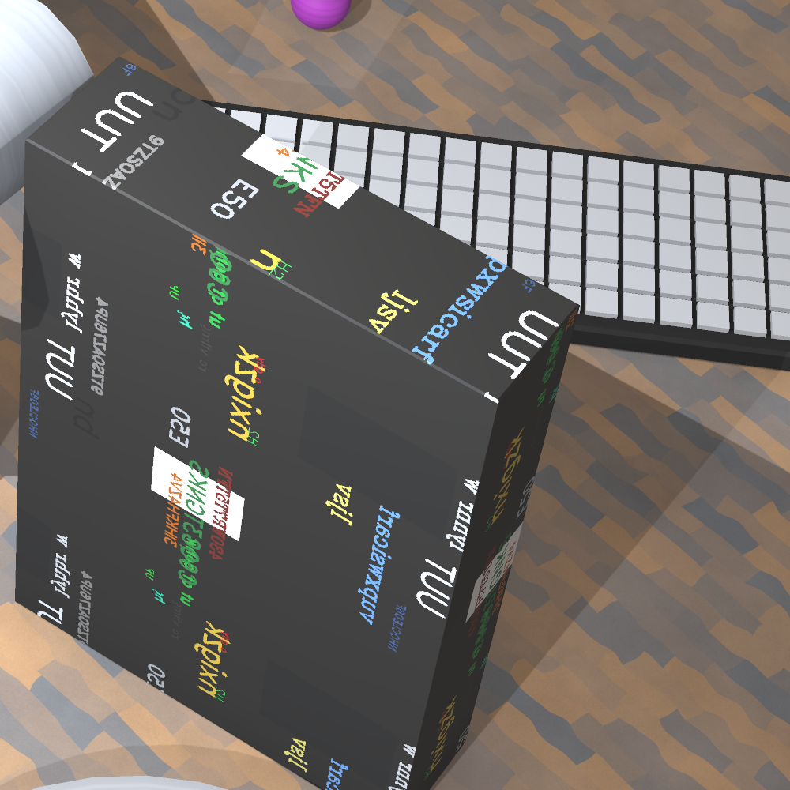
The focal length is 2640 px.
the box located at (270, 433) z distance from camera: 1.00 m
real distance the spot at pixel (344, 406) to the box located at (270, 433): 0.05 m
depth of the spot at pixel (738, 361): 1.33 m
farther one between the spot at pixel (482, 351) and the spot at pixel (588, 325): the spot at pixel (588, 325)
